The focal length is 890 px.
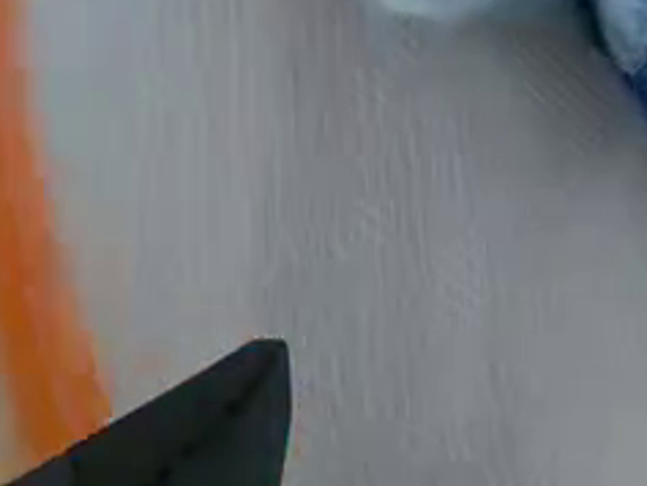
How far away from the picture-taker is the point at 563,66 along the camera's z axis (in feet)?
0.636

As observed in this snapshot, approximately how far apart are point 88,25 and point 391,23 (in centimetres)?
6.0

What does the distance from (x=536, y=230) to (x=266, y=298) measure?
0.195 feet

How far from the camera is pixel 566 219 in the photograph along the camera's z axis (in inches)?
7.26

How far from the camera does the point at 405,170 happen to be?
176 mm

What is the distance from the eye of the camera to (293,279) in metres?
0.163

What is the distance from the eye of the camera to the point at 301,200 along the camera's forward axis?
0.551 ft

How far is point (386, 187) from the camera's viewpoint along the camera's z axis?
0.174 meters

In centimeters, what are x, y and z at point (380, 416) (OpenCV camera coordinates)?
(1.1, 3.1, 16.1)

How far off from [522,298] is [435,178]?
0.030m

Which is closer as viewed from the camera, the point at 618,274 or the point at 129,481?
the point at 129,481

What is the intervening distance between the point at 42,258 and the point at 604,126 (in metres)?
0.121

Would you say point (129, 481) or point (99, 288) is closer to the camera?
point (129, 481)

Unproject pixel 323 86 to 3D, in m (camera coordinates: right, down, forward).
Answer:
(0.001, -0.031, 0.175)

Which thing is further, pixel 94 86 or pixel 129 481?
pixel 94 86

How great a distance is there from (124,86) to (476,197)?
0.234 feet

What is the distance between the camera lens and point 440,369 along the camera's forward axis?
0.548 feet

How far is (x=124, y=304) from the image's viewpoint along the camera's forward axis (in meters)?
0.154

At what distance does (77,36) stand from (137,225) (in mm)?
36

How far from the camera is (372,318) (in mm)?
166

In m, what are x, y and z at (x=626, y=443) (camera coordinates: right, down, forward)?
(0.062, 0.041, 0.175)
